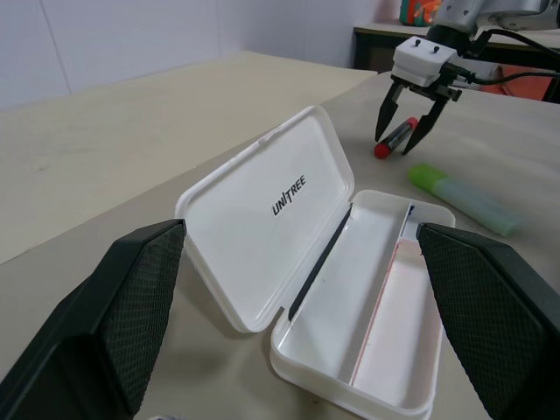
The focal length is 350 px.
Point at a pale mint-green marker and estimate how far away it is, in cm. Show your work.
Pixel: (469, 200)
Edges: (412, 167), (516, 229)
Apparent span = √((516 − 412)² + (229 − 167)²) = 121 px
True span ≈ 10.5 cm
Depth = focal length × true span ÷ apparent span = 350 × 10.5 ÷ 121 = 30.4 cm
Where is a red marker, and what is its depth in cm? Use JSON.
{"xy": [391, 142], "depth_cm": 39.2}
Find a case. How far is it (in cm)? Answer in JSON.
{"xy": [278, 238], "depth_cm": 20.5}
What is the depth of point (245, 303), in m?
0.172
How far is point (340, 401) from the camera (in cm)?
15.5
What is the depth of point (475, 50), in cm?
33.7
